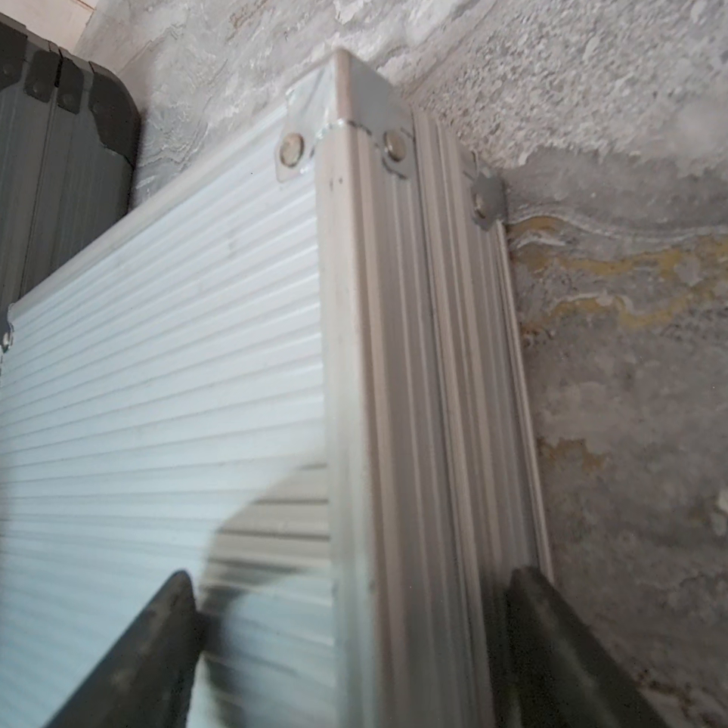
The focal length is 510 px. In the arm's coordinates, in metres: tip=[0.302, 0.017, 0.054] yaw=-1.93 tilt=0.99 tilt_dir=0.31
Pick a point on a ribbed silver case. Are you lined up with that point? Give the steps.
Ribbed silver case: at (258, 419)
Where the gripper would land if lowered straight down: (363, 602)
Gap right in the image ≈ -0.012 m
Gap up in the image ≈ 0.032 m
Image right, in the arm's axes = (cos(yaw), sin(yaw)) = (cos(-1.93), sin(-1.93)) = (-0.352, -0.936)
Image up, in the arm's axes = (-sin(yaw), cos(yaw)) = (0.936, -0.352)
Move = gap right * image right + gap up * image up = -0.012 * (-0.352, -0.936) + 0.032 * (0.936, -0.352) = (0.034, 0.000) m
Target = tip + move = (0.302, 0.017) + (0.034, 0.000) = (0.336, 0.017) m
Length of the move = sqrt(0.034^2 + 0.000^2) = 0.034 m
Lined up (within 0.02 m)? 0.034 >= 0.02, so no
